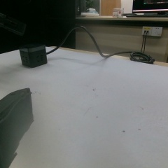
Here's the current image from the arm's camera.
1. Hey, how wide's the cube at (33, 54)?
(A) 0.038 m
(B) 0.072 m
B
